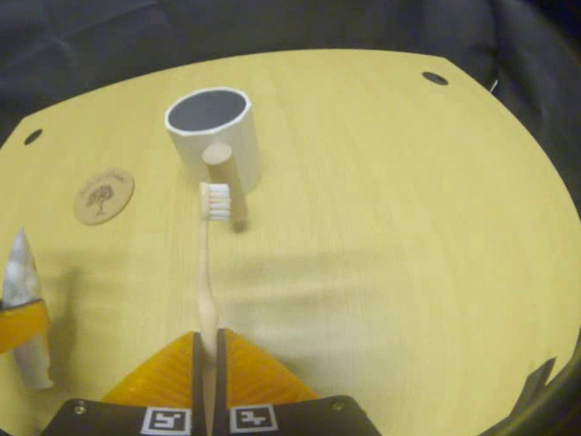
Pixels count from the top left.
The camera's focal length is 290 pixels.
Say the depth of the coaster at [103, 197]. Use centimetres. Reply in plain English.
In this image, the depth of the coaster at [103, 197] is roughly 27.7 centimetres.
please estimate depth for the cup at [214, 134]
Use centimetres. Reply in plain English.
Looking through the camera, the cup at [214, 134] is about 20.3 centimetres away.
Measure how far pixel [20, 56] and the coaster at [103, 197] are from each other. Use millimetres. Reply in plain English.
As the crow flies, pixel [20, 56] to the coaster at [103, 197] is 686 millimetres.
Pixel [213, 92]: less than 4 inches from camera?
no
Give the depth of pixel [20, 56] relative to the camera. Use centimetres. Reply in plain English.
The distance between the lens and pixel [20, 56] is 35.7 centimetres.
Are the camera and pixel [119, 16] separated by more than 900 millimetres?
no
